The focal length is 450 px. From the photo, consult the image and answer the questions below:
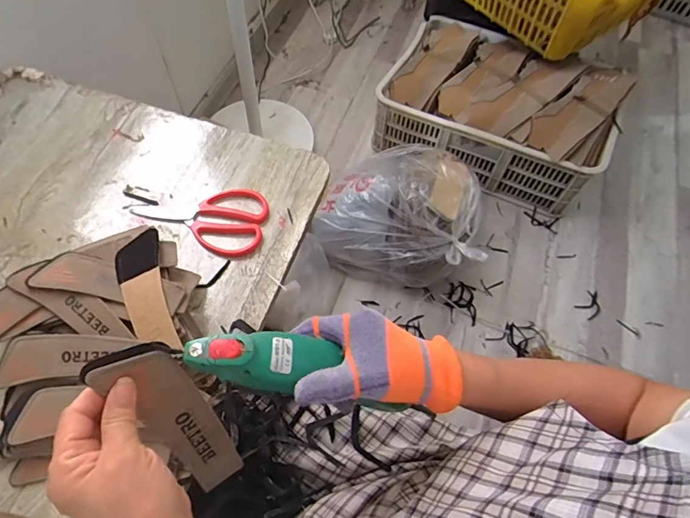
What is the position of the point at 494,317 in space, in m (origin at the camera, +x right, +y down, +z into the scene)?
(0.372, 0.147, 1.144)

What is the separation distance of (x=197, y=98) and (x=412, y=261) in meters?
0.854

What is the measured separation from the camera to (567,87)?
1216 millimetres

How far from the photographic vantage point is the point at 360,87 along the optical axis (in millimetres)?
1570

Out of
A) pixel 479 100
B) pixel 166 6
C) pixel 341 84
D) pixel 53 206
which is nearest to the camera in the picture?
pixel 53 206

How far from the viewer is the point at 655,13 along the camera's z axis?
180.2cm

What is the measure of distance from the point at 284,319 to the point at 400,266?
307 mm

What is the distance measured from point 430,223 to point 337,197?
0.229m

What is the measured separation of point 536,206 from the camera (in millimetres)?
1305

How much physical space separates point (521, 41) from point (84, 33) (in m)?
1.141

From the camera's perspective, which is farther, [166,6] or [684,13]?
[684,13]

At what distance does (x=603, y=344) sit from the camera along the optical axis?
3.708 feet

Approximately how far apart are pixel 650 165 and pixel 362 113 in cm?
91.5

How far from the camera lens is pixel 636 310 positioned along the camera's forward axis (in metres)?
1.199

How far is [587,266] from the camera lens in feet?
4.101

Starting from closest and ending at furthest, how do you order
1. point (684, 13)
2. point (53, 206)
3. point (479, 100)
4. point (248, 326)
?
point (248, 326) → point (53, 206) → point (479, 100) → point (684, 13)

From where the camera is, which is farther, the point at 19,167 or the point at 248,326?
the point at 19,167

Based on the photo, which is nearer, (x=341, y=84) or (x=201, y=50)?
(x=201, y=50)

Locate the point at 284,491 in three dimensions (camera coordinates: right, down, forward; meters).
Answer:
(-0.065, 0.248, 0.471)

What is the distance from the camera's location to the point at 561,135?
3.947 ft

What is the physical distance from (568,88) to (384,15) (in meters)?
0.907

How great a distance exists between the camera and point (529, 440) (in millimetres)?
333

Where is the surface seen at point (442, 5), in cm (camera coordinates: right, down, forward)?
(31.6, -83.3, 148.8)
